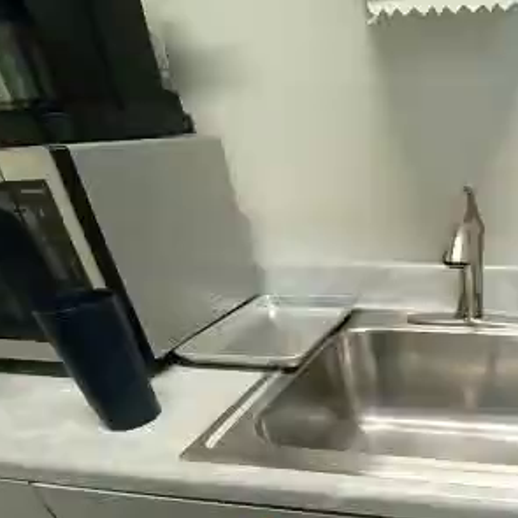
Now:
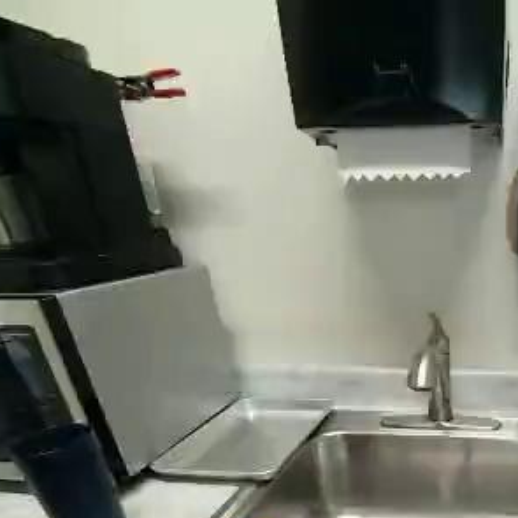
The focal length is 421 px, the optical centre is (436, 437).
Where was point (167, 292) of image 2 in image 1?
[180, 161]
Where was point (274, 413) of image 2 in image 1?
[296, 310]
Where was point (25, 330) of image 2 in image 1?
[38, 186]
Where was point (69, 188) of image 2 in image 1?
[74, 33]
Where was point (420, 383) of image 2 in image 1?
[455, 258]
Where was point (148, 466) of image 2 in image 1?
[172, 350]
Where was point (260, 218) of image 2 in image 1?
[277, 84]
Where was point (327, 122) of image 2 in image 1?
out of view
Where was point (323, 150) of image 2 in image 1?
out of view
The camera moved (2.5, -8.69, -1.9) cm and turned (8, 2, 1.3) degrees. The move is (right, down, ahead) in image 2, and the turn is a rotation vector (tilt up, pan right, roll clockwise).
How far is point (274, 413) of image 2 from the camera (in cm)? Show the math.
Match in image 1: (296, 310)
Lens distortion: small
Without the rotation = (296, 310) rotated by (-8, -2, -1.3) degrees = (282, 374)
Parallax in y = 374 − 413 = -39 px
Pixels from centre = 374 − 437 = -63 px
Depth = (focal length × move down − pixels from centre × move ahead) / parallax = (421 × (-8.69) − (-63) × (-1.9)) / (-39) = (-3658.49 − 119.7) / (-39) = -3778.19 / (-39) = 96.9 cm
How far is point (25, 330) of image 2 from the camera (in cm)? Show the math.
Match in image 1: (38, 186)
Lens distortion: too large to triangulate
Depth ≈ 54.8 cm
